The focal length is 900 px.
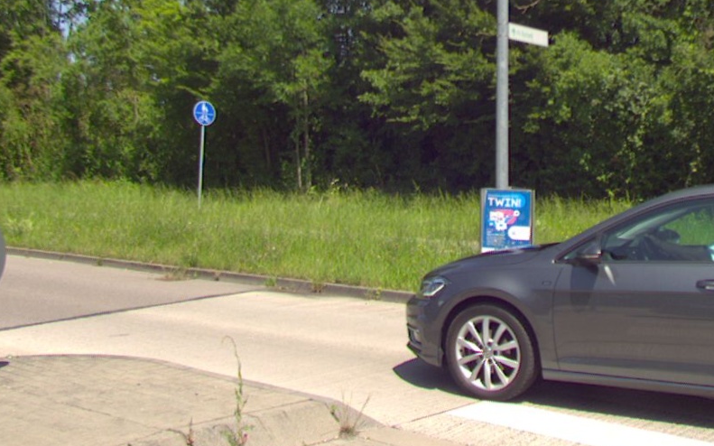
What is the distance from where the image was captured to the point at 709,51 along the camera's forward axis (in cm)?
1752

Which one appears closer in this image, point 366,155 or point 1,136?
point 366,155

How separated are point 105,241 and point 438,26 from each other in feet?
35.9

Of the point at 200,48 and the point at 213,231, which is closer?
the point at 213,231

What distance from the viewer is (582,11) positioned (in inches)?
783

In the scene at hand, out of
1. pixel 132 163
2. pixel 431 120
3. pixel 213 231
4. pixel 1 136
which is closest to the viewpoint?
pixel 213 231

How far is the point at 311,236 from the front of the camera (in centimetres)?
1389

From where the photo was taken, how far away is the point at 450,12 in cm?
2151

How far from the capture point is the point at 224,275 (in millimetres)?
13272

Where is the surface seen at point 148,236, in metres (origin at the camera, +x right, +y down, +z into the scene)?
(-3.46, 0.20, 15.28)

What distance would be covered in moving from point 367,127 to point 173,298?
16.8 meters

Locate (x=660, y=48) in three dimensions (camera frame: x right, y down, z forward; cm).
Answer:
(687, -382, 1981)

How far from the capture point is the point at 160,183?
32.8m

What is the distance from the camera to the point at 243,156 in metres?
28.9

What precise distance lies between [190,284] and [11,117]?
2671 centimetres

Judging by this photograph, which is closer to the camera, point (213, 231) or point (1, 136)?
point (213, 231)

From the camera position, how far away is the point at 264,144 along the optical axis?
2887cm

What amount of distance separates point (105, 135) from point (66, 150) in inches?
67.4

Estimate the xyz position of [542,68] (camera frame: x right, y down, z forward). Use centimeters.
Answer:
(422, -339, 1999)

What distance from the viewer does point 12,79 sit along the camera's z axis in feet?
136

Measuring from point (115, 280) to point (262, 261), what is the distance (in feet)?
7.51

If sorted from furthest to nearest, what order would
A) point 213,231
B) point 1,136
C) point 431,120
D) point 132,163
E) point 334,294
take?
point 1,136
point 132,163
point 431,120
point 213,231
point 334,294

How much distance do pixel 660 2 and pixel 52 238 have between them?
45.4ft
